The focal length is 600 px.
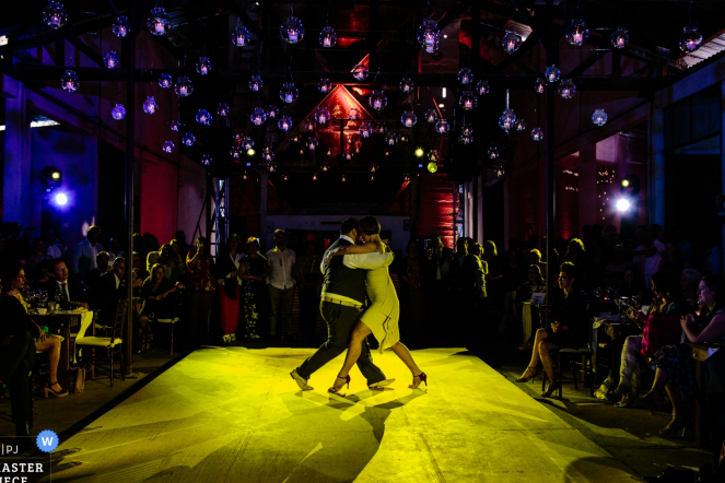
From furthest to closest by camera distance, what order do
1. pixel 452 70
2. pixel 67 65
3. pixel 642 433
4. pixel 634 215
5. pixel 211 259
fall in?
pixel 452 70
pixel 634 215
pixel 67 65
pixel 211 259
pixel 642 433

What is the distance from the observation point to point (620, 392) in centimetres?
563

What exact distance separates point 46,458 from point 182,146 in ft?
48.3

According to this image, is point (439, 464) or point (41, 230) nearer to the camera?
point (439, 464)

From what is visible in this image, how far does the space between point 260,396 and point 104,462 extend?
1.94 meters

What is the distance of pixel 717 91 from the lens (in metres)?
9.37

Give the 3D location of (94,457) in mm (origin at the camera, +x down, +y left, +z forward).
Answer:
(1418, 1760, 3912)

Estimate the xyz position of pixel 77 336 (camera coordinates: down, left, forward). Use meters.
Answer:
(1.02, 3.07, 6.42)

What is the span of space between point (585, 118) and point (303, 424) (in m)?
11.8

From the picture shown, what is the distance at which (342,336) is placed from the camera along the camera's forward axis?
18.2 feet

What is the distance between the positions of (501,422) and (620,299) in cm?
219

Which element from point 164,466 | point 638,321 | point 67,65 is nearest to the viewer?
point 164,466

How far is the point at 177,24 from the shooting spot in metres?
16.7

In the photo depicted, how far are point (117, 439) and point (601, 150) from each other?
572 inches

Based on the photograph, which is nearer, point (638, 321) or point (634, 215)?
point (638, 321)

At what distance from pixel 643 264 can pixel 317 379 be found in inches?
211

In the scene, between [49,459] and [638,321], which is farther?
[638,321]

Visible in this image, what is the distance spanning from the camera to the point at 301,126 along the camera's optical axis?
16151 mm

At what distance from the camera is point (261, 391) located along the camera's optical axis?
19.1 feet

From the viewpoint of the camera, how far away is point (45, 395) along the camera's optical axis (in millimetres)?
5746

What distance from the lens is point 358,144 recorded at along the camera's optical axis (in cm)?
1670

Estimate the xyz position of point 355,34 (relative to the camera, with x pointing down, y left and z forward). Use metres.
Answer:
(-6.60, 0.21, 19.08)

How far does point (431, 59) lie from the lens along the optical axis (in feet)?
67.6
